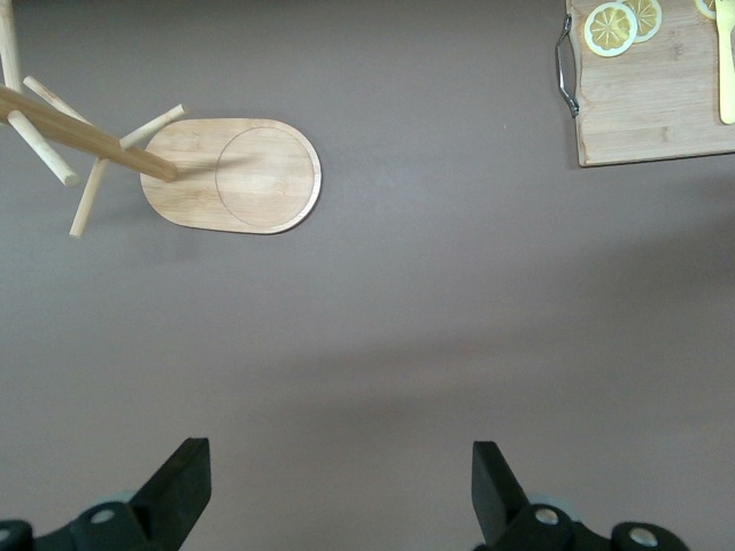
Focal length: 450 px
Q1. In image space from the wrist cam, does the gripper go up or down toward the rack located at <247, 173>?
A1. up

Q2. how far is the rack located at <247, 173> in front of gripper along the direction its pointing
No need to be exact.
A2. 39cm

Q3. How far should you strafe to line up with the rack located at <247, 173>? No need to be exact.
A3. left 14cm

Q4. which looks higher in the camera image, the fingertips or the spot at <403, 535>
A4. the fingertips

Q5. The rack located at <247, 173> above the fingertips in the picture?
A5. yes

